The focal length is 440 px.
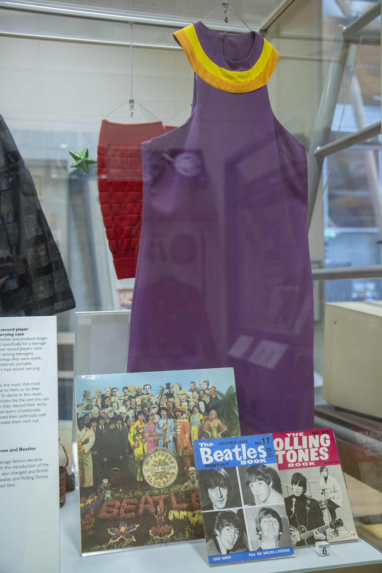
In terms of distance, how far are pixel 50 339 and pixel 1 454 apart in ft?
0.63

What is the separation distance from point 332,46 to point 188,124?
0.45 metres

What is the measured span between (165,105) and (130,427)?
2.40ft

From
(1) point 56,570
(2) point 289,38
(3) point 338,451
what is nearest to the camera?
(1) point 56,570

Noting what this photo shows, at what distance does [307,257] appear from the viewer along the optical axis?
1.02m

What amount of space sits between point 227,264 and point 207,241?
7 cm

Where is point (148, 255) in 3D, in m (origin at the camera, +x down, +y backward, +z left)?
(-0.07, -0.93, 0.09)

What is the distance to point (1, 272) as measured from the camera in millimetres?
911

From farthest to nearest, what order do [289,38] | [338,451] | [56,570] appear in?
[289,38] → [338,451] → [56,570]

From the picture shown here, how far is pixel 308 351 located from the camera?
1.01 meters

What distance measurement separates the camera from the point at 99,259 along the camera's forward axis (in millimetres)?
1073

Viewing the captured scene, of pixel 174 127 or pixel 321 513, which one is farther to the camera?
pixel 174 127

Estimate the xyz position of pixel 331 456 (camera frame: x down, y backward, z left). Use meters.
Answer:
(0.32, -0.84, -0.27)

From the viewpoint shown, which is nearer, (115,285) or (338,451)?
(338,451)

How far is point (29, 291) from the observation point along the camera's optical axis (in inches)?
37.1

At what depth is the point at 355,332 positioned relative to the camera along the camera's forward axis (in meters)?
1.02

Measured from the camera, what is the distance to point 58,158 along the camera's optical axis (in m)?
1.06

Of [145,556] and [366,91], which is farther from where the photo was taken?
[366,91]

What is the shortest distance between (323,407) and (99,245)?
662 millimetres

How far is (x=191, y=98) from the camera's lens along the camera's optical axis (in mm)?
1010

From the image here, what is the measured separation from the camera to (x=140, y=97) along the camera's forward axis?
1.04 metres

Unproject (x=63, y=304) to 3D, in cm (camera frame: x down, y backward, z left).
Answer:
(4, -103, 30)

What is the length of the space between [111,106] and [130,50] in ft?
0.42
